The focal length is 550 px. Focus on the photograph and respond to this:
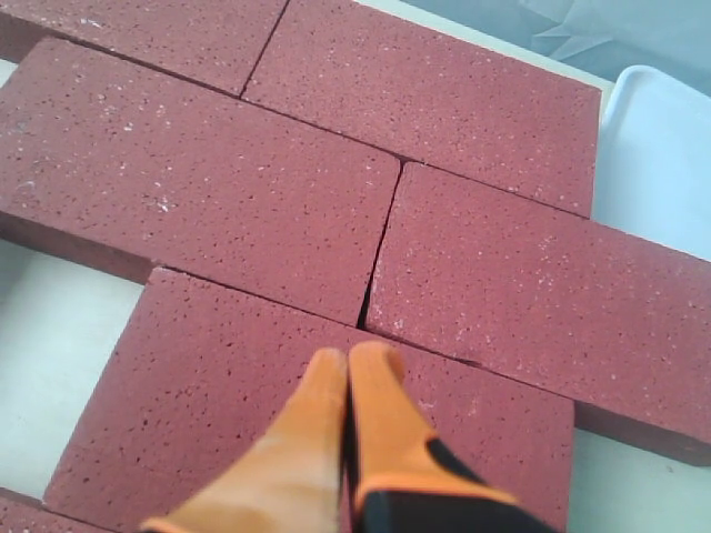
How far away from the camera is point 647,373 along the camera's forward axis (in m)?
0.311

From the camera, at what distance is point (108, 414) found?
0.253m

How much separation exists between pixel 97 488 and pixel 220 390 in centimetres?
6.4

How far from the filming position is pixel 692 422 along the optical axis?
30.3cm

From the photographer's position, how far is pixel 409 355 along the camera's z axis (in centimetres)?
29.0

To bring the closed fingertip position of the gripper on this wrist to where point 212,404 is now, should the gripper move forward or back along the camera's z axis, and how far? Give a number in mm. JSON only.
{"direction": "forward", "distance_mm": 143}

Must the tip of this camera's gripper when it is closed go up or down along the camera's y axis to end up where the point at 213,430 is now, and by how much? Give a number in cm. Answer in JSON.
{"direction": "down", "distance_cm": 5.5}

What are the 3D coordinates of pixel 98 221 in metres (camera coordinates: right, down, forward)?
(-0.136, -0.012, 0.293)

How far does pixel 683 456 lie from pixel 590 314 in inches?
4.24

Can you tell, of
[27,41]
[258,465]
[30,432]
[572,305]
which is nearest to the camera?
[258,465]

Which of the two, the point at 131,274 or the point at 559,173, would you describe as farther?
the point at 559,173

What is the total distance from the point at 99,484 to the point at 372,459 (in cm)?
21.4

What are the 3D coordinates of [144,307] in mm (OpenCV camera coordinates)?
(-105, 32, 277)

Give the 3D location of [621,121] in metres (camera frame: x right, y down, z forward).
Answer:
(0.223, -0.102, 0.461)

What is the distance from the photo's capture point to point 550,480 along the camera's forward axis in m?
0.276

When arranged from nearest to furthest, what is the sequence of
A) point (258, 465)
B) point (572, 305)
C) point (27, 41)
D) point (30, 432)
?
point (258, 465), point (30, 432), point (572, 305), point (27, 41)

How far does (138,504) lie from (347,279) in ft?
0.475

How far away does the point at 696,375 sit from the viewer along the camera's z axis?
1.034 ft

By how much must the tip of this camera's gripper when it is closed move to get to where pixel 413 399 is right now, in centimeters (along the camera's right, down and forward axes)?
(3.1, 4.8, 16.1)

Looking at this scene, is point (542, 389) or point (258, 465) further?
point (542, 389)

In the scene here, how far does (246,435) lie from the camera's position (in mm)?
260

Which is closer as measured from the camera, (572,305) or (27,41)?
(572,305)

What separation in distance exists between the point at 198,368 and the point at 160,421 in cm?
2.9

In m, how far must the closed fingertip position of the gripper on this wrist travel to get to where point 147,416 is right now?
0.173

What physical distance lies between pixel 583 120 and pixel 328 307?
0.231 metres

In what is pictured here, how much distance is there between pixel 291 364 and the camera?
0.278 m

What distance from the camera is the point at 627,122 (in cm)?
46.1
